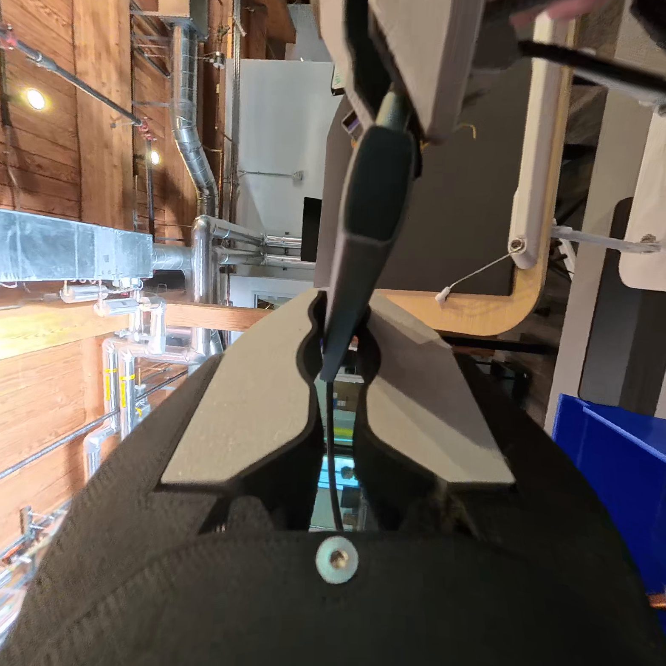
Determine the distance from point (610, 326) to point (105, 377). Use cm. Roughly 332.5 centimetres
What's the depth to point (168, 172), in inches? Roughly 153.8 inches
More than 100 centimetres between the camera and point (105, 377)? Yes
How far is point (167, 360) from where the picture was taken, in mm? Roughly 3184 millimetres
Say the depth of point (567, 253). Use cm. Roughly 139.3 centimetres
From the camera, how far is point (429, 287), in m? Roughly 0.350 metres
